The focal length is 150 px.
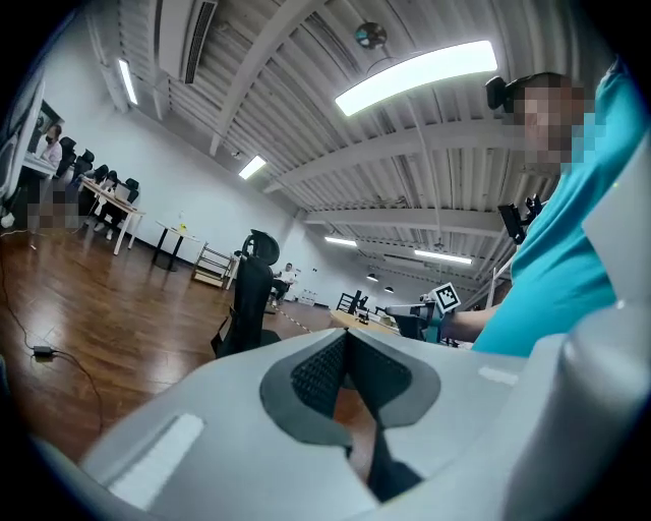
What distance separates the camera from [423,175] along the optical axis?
7.917 ft

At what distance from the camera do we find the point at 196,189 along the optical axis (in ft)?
10.668

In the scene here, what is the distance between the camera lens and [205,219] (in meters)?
3.504

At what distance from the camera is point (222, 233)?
12.610ft

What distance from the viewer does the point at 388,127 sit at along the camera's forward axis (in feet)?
6.225

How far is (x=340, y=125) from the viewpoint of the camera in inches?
84.50

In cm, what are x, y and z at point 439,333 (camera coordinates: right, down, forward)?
(29.8, 21.4, 33.3)

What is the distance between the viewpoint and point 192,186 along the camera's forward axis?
3.167 meters

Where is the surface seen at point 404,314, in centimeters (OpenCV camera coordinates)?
(19.7, 16.1, 36.3)

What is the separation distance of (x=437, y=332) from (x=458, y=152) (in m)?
2.858

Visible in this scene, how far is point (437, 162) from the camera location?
205.3cm

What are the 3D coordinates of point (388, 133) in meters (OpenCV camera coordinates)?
(0.930, -1.901, 1.968)

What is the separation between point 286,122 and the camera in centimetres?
234.3
